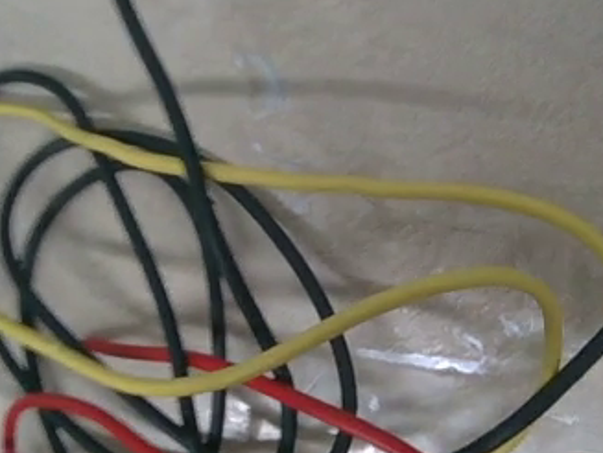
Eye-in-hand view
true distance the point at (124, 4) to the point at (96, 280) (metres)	0.064
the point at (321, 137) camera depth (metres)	0.148
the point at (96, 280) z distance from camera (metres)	0.176
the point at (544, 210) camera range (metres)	0.130
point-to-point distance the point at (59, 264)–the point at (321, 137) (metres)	0.075
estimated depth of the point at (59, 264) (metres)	0.180
